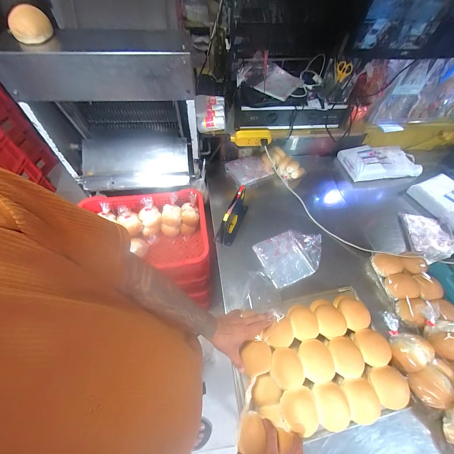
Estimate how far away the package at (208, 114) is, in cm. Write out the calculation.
Endpoints: (210, 95), (210, 133)
True size ≈ 15.1 cm
Apparent size = 133 − 95 = 38 px
Focal length ≈ 220 px
Depth = focal length × true size / apparent size = 220 × 15.1 / 38 = 87.4 cm
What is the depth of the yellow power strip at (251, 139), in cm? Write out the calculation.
Endpoints: (230, 138), (272, 138)
True size ≈ 17.1 cm
Apparent size = 272 − 230 = 42 px
Depth = focal length × true size / apparent size = 220 × 17.1 / 42 = 89.6 cm
